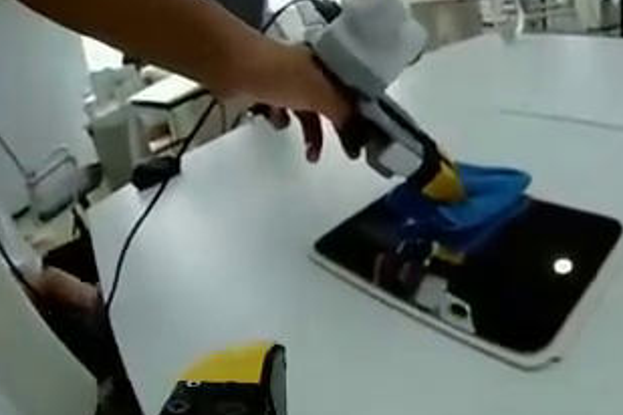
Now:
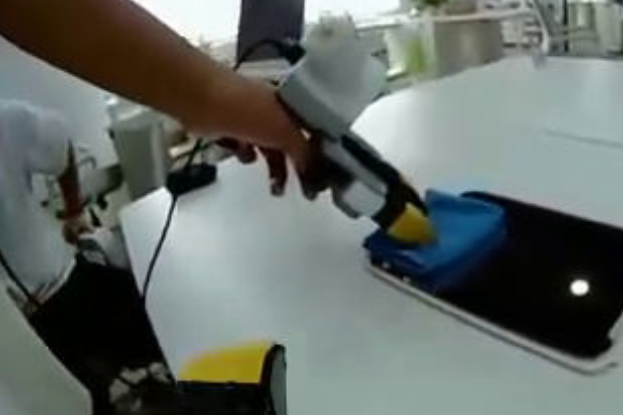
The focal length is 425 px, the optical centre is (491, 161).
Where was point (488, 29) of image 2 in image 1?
[465, 8]
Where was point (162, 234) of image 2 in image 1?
[130, 234]
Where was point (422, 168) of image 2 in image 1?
hidden
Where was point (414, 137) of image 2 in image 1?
hidden
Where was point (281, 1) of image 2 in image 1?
out of view
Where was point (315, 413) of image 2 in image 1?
out of view
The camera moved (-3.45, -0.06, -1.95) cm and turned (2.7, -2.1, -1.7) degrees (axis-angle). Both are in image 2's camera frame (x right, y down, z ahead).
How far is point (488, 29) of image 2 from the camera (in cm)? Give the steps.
In image 1: (465, 8)
Lens distortion: too large to triangulate
Depth by eye: about 467.9 cm
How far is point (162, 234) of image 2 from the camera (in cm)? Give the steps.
In image 1: (130, 234)
Lens distortion: too large to triangulate
Depth by eye: about 42.0 cm
